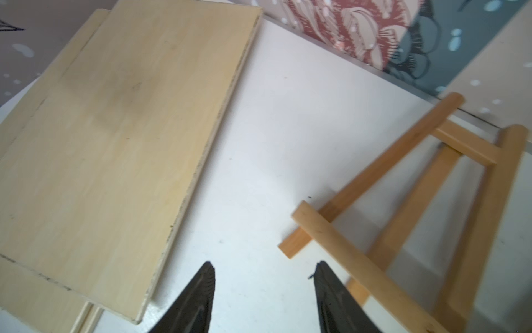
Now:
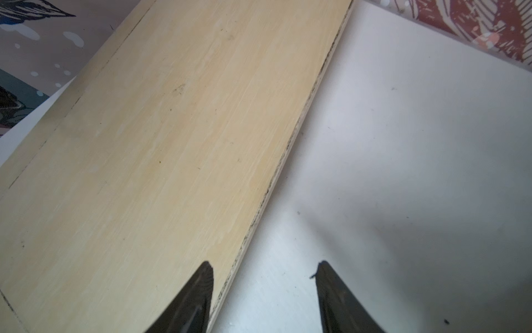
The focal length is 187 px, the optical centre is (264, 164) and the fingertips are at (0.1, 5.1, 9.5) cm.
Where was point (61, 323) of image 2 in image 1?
[59, 262]
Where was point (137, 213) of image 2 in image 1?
[114, 175]
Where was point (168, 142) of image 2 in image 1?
[132, 124]
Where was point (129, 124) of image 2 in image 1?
[98, 115]
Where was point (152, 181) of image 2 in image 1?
[123, 152]
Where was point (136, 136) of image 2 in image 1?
[104, 123]
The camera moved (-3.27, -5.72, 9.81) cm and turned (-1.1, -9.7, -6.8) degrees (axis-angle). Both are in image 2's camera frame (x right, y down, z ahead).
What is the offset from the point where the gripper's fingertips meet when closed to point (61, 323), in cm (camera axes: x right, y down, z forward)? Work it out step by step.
Match in image 1: (59, 262)
Lens distortion: small
With the camera's turn undone = (59, 262) rotated by (1.1, 9.7, 6.8) degrees = (112, 224)
Shift in y = 224 - 323 = -99 px
Pixels from centre = 224 - 164 = 60 px
Depth = (focal length × move down - pixels from centre × move ahead) / shift = (187 × (-5.72) - 60 × 9.81) / (-99) = (-1069.64 - 588.6) / (-99) = -1658.24 / (-99) = 16.7 cm
Right of the camera ≈ -18.3 cm
Down from the camera ≈ 13.2 cm
From the fingertips = (right, down, depth) - fingertips = (-18.3, 13.2, 16.7) - (0.1, 5.1, 9.5) = (-18.4, 8.1, 7.2) cm
Is that point where the fingertips would close? no
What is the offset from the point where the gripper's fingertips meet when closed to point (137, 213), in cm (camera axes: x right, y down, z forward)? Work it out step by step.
Match in image 1: (114, 175)
Lens distortion: small
With the camera's turn undone = (114, 175) rotated by (1.1, 9.7, 6.8) degrees = (160, 156)
Shift in y = 156 - 213 = -57 px
Pixels from centre = 156 - 164 = -8 px
Depth = (focal length × move down - pixels from centre × move ahead) / shift = (187 × (-5.72) - (-8) × 9.81) / (-57) = (-1069.64 - (-78.48)) / (-57) = -991.16 / (-57) = 17.4 cm
Right of the camera ≈ -11.9 cm
Down from the camera ≈ 4.3 cm
From the fingertips = (right, down, depth) - fingertips = (-11.9, 4.3, 17.4) - (0.1, 5.1, 9.5) = (-12.0, -0.8, 7.9) cm
Is that point where the fingertips would close? no
